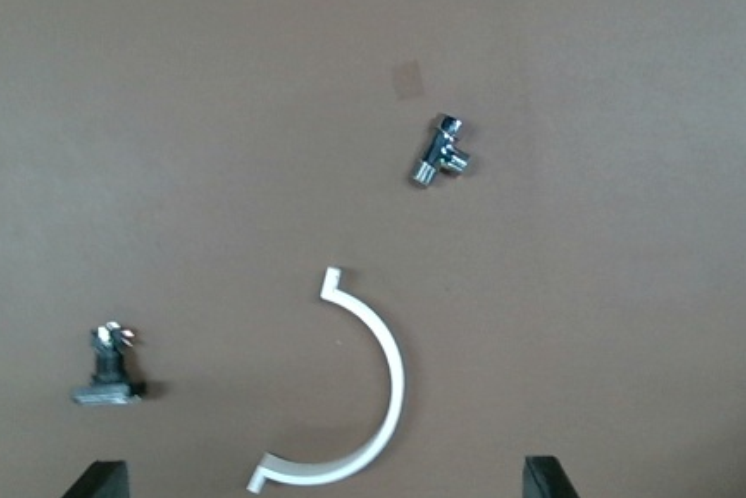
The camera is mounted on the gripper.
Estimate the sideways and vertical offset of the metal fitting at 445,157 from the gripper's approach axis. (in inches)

Go 3 inches right and 3 inches up.

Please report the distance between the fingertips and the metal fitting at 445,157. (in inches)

Estimated at 15 inches.

